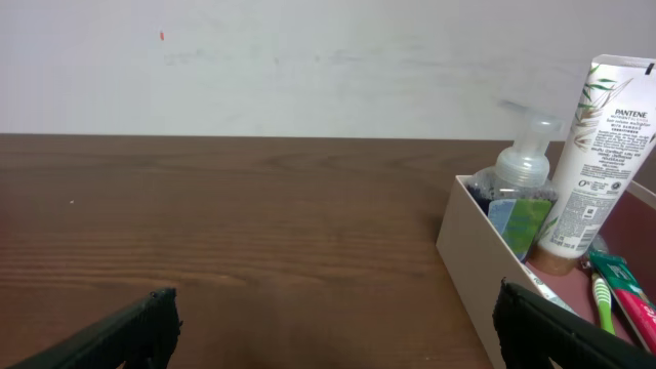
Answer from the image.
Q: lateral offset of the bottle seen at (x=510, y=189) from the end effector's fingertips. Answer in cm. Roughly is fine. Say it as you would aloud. Sixteen centimetres to the right.
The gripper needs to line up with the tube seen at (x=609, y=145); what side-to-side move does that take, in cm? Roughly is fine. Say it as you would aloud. Twenty-three centimetres to the right.
